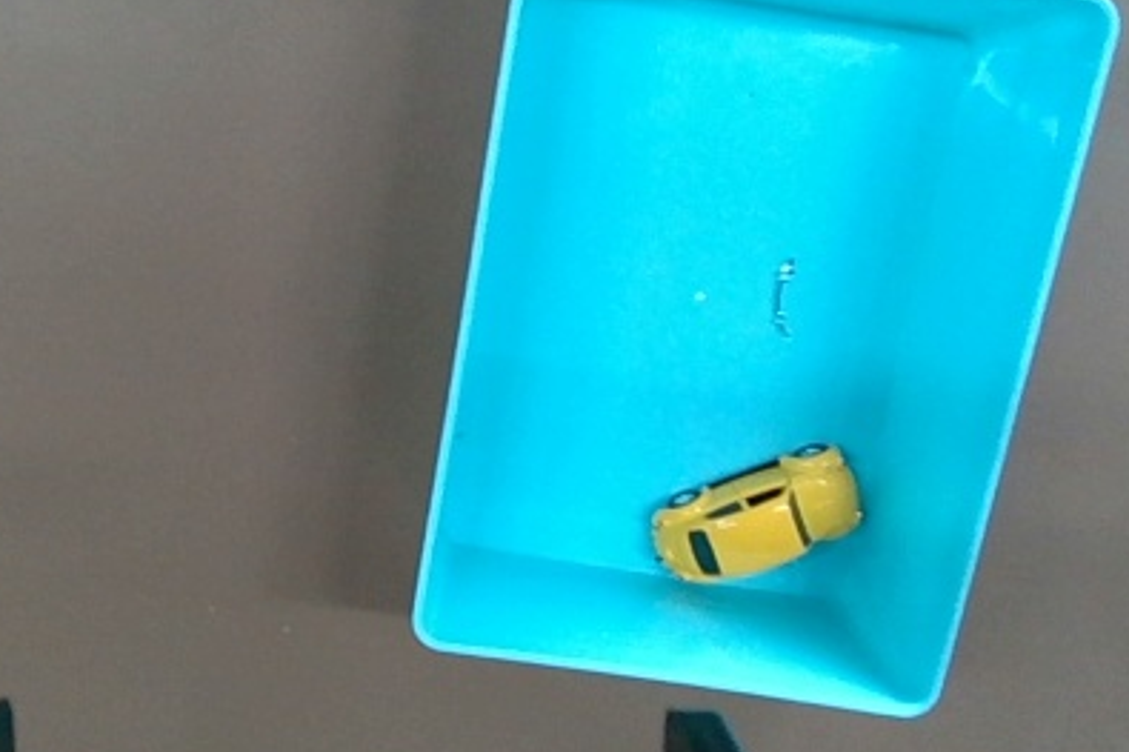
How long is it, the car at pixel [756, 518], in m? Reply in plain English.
I'd put the car at pixel [756, 518] at 0.107 meters.
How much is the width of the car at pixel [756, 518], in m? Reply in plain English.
About 0.048 meters, judging by the image.
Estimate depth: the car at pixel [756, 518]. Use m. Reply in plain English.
Looks like 0.554 meters.
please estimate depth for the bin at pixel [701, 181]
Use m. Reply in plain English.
I'd say 0.556 meters.
